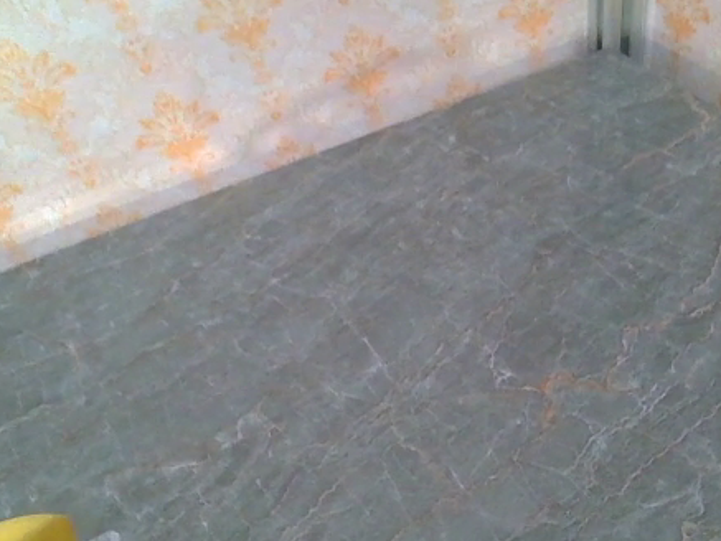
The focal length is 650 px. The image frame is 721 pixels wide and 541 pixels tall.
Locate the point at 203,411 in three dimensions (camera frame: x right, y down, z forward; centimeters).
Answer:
(-7.7, 7.0, 32.0)

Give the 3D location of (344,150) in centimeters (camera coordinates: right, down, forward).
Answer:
(-1.1, -8.6, 47.2)

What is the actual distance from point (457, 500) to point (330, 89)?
32.9 cm

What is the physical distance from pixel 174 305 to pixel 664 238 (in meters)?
0.278

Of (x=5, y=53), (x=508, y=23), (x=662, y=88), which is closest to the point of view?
(x=5, y=53)

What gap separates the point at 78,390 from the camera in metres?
0.351

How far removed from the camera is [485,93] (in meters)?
0.489

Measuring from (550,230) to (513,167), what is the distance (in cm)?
6.7

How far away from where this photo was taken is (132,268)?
16.63 inches

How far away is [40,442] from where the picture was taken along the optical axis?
1.079 ft

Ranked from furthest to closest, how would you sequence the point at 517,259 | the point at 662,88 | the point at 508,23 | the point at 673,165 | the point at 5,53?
the point at 508,23
the point at 662,88
the point at 5,53
the point at 673,165
the point at 517,259

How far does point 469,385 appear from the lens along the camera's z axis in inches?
11.58

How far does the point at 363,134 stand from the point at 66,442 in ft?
0.944

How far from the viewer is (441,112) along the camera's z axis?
0.481 m

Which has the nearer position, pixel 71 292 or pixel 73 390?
pixel 73 390

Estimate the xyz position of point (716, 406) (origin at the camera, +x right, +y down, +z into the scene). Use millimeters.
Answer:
(149, 57, 257)

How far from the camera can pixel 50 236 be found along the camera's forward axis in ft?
1.536

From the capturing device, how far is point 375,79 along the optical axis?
1.613 ft

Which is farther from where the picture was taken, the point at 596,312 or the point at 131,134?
the point at 131,134

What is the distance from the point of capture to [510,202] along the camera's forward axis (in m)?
0.386

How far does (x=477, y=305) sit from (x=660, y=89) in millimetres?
235

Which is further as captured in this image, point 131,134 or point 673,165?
point 131,134

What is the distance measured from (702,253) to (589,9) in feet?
0.900
